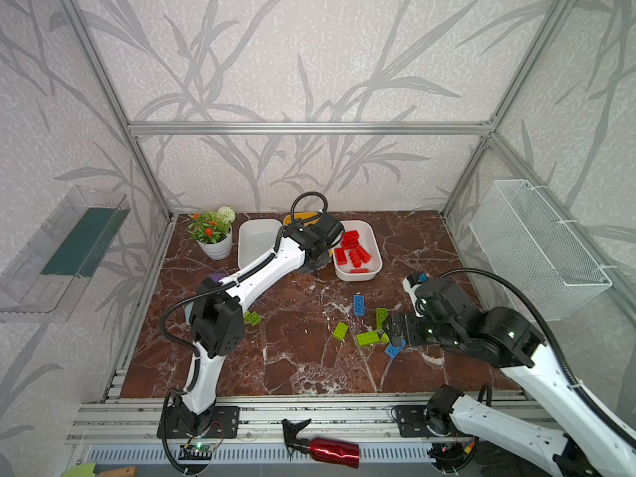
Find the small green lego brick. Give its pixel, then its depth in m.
(340, 332), 0.895 m
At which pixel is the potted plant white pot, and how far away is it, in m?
(212, 230), 0.976 m
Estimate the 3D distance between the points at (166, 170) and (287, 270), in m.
0.769
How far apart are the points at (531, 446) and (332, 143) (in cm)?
91.3
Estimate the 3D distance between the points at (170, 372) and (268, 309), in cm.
32.9
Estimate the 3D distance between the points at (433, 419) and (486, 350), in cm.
33.7
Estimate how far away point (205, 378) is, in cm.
58.1
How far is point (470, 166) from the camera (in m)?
1.067
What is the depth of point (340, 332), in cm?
89.5
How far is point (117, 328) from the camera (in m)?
0.934
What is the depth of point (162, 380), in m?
0.822
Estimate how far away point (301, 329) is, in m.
0.913
